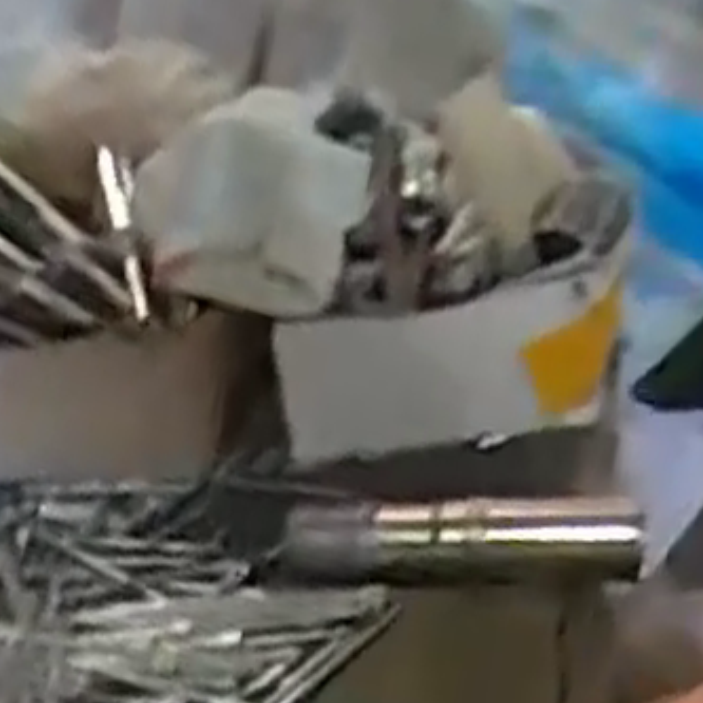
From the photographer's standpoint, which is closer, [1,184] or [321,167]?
[321,167]

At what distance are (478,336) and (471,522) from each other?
0.082 m

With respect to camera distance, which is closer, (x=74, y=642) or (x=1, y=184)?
(x=74, y=642)

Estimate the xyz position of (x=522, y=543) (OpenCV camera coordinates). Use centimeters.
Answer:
(5.7, 6.4, 51.6)

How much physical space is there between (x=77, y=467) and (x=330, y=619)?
0.127 metres

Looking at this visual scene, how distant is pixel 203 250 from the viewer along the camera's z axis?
1.853ft

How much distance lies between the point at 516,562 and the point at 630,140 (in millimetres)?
478

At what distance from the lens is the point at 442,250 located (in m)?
0.606

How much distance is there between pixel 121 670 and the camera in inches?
18.92

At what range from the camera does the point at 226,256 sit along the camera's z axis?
0.559 meters

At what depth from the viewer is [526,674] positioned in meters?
0.486

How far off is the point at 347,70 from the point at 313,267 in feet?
1.635

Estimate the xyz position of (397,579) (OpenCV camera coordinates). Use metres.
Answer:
(0.015, 0.076, 0.516)

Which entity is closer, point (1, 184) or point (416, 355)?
point (416, 355)

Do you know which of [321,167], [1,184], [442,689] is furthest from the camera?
[1,184]

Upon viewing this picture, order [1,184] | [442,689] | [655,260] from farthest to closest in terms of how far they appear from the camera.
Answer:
[655,260]
[1,184]
[442,689]

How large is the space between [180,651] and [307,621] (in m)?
0.044

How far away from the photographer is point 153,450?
578 mm

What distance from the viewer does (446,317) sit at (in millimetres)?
566

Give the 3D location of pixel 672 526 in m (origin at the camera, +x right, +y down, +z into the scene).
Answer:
(0.188, 0.102, 0.898)

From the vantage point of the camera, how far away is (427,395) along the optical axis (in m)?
0.584

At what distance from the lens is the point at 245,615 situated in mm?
507

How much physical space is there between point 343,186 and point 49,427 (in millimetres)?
137
